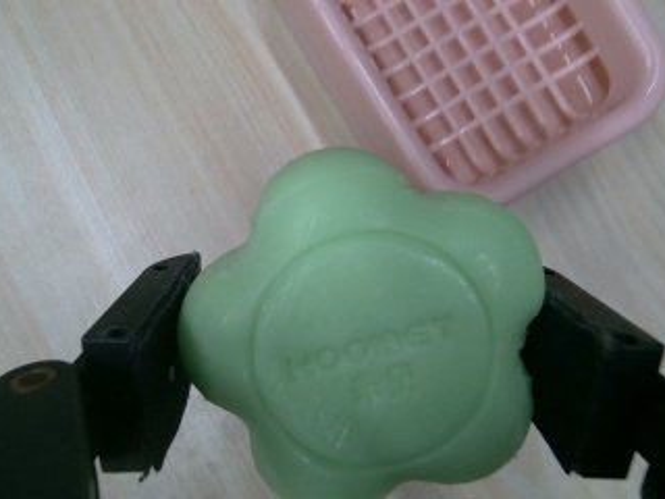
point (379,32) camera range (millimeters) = 157
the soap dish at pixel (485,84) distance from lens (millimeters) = 157
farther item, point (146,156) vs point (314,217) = point (146,156)
